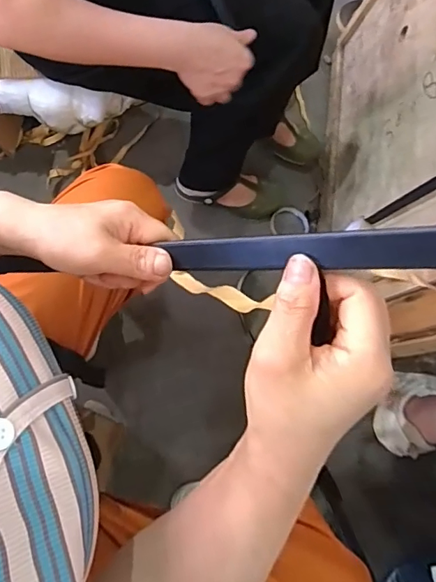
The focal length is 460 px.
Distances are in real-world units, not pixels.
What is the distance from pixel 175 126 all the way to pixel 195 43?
0.606m

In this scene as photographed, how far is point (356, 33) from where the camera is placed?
44.93 inches

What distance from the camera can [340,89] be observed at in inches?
45.25

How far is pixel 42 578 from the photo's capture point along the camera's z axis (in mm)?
237

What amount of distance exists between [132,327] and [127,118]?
487 millimetres

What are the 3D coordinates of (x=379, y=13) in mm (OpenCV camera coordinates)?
(362, -640, 1042)

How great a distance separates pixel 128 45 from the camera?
1.471 ft

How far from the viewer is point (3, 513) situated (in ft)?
0.782

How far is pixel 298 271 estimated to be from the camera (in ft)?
0.880

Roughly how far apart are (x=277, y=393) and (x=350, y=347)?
4.4cm

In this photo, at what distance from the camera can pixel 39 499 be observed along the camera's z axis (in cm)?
25.3

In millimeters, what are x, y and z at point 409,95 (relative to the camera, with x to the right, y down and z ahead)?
(323, -352, 840)

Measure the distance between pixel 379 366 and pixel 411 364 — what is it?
803 millimetres

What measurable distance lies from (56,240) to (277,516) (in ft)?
0.645

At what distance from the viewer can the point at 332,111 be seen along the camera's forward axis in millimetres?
1142

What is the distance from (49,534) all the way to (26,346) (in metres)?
0.096

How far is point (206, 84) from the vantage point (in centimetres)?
50.8

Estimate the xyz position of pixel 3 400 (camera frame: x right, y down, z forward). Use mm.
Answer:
(-121, 58, 258)
